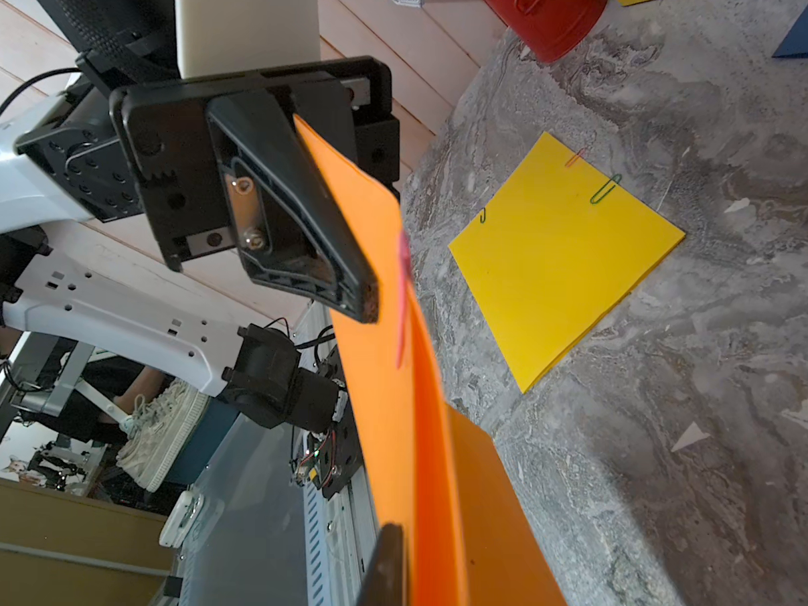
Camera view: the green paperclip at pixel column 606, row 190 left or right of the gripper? Right.
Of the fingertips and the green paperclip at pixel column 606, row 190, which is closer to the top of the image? The green paperclip at pixel column 606, row 190.
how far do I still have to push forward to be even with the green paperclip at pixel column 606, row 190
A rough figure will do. Approx. 30 centimeters.
